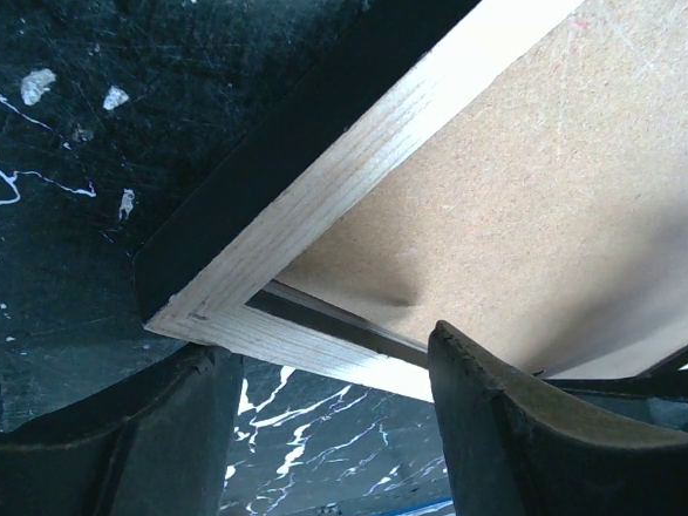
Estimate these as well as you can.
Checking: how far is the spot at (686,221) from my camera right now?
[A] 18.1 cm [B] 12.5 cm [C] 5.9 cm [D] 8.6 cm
[A] 18.1 cm
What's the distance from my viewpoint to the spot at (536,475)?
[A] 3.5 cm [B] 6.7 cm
[B] 6.7 cm
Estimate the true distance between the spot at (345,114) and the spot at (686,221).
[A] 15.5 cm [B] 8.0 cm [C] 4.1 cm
[A] 15.5 cm
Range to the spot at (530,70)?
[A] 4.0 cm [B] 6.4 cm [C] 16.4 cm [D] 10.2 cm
[D] 10.2 cm
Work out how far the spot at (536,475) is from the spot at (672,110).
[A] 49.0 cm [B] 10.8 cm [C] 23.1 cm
[B] 10.8 cm
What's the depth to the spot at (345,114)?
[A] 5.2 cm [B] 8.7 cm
[B] 8.7 cm
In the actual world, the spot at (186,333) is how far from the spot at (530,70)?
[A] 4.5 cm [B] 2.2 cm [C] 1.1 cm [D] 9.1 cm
[D] 9.1 cm
